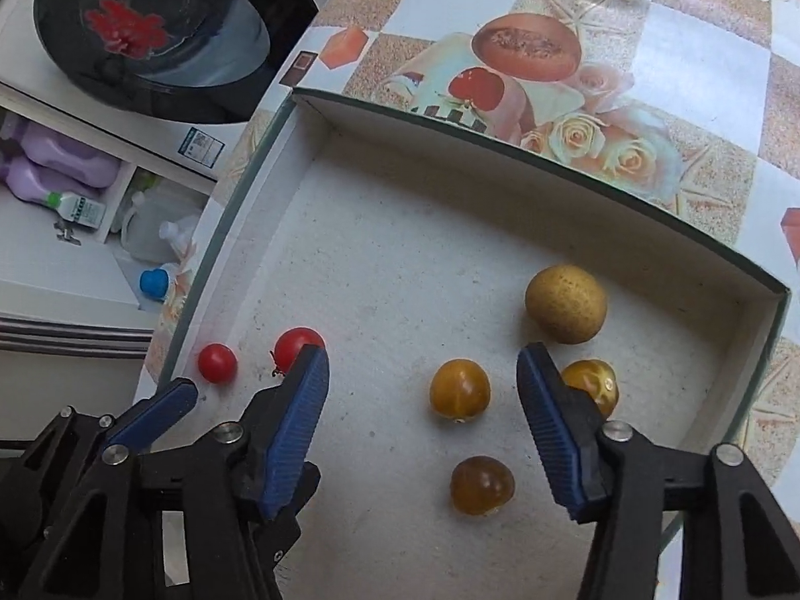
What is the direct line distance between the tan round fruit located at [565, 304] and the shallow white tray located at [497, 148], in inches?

about 2.2 inches

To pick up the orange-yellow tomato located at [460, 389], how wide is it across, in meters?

about 0.021 meters

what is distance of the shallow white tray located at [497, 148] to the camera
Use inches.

about 5.2 inches

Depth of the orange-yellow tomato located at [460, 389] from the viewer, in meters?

about 0.129 meters

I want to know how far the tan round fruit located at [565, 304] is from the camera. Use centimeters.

about 11.9 centimeters

